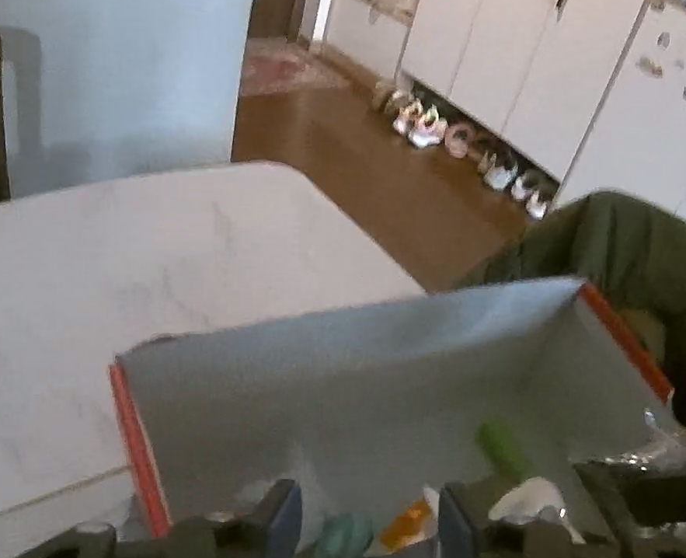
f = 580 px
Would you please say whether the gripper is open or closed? The gripper is open, with a gap between its two fingers.
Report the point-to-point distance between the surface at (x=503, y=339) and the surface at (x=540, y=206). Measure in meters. 1.868
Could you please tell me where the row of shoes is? The shoes are on the floor along the bottom of the white cabinets.
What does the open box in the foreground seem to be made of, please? It seems to be made of cardboard.
